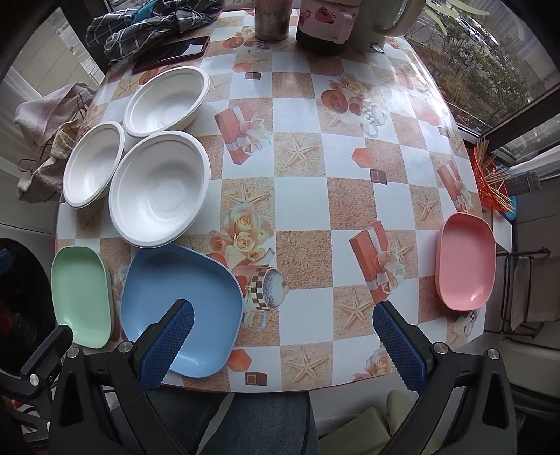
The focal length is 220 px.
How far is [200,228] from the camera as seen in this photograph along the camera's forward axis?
0.244 metres

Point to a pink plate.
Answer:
[467,261]

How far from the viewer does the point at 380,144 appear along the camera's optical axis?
0.269 metres

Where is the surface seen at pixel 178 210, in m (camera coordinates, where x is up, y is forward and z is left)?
(0.033, 0.241, 0.124)

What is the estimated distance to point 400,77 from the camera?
29.4 centimetres

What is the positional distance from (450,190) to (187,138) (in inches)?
15.22

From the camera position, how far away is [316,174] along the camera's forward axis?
0.258 metres

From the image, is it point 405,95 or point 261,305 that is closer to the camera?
point 261,305

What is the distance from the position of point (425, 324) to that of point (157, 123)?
1.605ft

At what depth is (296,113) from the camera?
0.873 ft

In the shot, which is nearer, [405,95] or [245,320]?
[245,320]

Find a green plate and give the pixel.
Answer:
[82, 296]

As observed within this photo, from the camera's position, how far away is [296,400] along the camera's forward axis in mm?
272

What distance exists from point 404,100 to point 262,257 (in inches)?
14.29

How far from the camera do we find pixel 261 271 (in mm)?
243

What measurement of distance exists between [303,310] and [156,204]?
22.2 cm

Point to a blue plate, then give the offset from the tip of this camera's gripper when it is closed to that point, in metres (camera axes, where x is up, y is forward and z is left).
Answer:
(201,286), offset (-0.020, 0.106, 0.093)

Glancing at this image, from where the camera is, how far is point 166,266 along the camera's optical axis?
9.23 inches

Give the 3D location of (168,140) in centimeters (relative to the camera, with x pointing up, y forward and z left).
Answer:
(11.6, 21.6, 13.5)
